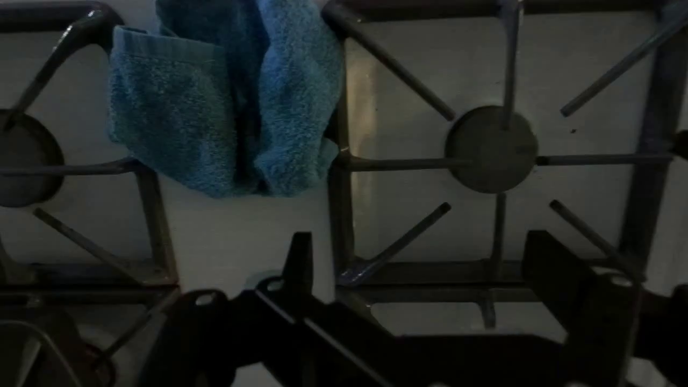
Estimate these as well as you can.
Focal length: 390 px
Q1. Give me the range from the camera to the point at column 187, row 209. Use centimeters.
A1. Looks like 34.1cm.

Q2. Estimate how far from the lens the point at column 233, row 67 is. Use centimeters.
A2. Its depth is about 28.0cm.

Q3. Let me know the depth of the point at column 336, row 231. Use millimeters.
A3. About 329mm.

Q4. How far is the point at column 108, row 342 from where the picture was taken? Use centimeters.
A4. Roughly 40.1cm from the viewpoint.

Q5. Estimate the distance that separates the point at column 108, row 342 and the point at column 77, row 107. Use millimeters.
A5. I get 235mm.

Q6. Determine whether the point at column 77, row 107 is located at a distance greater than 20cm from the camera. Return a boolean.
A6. True

